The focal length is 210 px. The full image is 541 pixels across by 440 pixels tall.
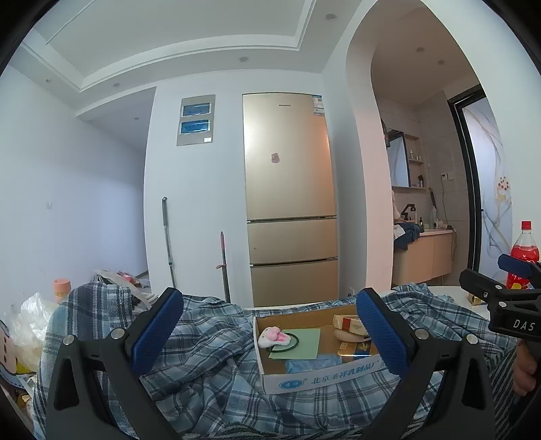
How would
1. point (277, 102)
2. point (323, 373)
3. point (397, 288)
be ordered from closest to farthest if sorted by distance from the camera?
point (323, 373) → point (397, 288) → point (277, 102)

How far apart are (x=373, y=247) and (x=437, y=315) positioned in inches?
41.48

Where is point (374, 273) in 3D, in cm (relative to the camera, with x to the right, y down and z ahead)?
(73.2, 31.6, 131.2)

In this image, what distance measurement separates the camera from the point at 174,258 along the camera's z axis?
1.62m

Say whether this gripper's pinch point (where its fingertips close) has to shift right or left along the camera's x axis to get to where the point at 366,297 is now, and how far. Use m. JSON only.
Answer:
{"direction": "right", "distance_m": 0.051}

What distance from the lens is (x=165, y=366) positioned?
229 millimetres

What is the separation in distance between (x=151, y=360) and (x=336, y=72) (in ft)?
6.65

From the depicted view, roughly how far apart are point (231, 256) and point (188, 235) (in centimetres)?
39.6

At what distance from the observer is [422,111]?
1.67 m

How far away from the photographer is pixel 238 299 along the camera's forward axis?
1669 mm

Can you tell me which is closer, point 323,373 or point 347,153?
point 323,373

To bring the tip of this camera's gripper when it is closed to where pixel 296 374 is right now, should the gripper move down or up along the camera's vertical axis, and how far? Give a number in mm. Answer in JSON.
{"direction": "down", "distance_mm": 145}

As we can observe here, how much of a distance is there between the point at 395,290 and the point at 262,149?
98.3cm

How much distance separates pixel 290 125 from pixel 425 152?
1.79 meters

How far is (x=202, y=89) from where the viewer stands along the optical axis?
158.2cm

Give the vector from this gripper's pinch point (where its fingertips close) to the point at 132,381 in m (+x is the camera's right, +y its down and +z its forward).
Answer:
(-0.044, 0.014, -0.089)

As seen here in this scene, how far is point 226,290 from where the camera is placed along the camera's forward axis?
4.388ft

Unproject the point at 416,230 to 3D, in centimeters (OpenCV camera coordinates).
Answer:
(108.7, 1.4, 126.9)

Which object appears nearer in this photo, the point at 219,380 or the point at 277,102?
the point at 219,380

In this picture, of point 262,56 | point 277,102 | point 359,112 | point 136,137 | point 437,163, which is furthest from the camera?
point 136,137

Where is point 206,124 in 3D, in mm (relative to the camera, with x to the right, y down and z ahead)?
(-560, -906, 1599)

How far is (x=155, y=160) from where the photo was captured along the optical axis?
1574 millimetres

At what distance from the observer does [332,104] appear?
63.00 inches

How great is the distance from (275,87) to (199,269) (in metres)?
1.79

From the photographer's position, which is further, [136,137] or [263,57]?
[136,137]

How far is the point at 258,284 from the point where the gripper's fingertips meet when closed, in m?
1.08

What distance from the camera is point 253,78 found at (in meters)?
1.62
